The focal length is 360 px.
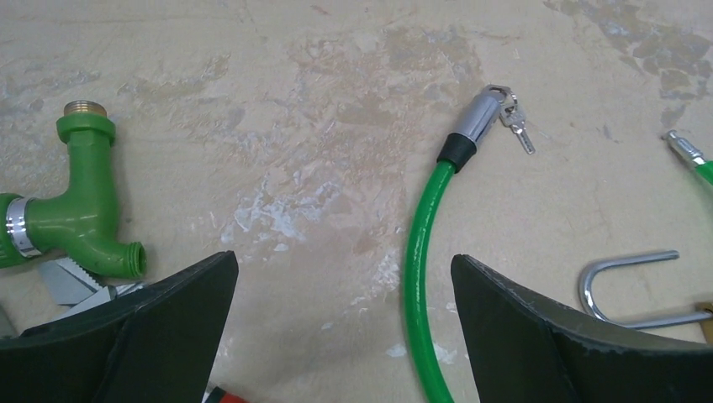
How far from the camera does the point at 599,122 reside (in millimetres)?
276

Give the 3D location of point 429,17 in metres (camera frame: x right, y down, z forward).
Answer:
(0.054, -0.151, 0.288)

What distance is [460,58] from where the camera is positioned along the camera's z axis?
0.279m

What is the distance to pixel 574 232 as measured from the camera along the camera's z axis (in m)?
0.243

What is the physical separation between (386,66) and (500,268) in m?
0.163

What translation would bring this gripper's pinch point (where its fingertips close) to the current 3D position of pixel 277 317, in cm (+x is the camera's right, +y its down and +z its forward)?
(-4.0, 3.9, 5.4)

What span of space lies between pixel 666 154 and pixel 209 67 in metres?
0.345

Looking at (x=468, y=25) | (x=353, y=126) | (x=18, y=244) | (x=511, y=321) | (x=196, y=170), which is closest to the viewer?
(x=511, y=321)

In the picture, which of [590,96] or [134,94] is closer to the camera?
[134,94]

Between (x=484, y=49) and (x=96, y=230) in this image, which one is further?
(x=484, y=49)

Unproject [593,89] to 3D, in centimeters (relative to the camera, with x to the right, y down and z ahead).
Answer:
(18.5, -9.2, 28.6)

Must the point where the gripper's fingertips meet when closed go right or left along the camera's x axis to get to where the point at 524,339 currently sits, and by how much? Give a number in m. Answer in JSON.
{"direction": "right", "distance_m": 0.046}

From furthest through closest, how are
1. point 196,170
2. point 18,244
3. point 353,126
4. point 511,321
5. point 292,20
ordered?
point 292,20, point 353,126, point 196,170, point 18,244, point 511,321

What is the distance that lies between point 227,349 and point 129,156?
132 mm

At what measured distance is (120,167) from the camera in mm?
217

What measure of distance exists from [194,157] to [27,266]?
0.339 feet

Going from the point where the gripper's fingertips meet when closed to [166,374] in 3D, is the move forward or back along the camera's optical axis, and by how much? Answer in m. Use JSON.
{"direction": "back", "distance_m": 0.053}

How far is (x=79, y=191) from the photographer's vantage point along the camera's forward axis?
18.8 cm

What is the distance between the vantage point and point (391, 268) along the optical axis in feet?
0.720

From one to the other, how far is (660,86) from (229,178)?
0.348m

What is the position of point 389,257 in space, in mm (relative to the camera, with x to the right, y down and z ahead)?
(17, 32, 221)

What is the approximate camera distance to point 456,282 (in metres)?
0.142

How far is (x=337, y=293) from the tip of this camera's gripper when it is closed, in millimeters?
69

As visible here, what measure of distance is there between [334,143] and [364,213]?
0.172 feet

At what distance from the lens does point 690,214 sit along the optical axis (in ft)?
0.853

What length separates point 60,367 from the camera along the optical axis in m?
0.061

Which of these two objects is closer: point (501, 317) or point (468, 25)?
point (501, 317)
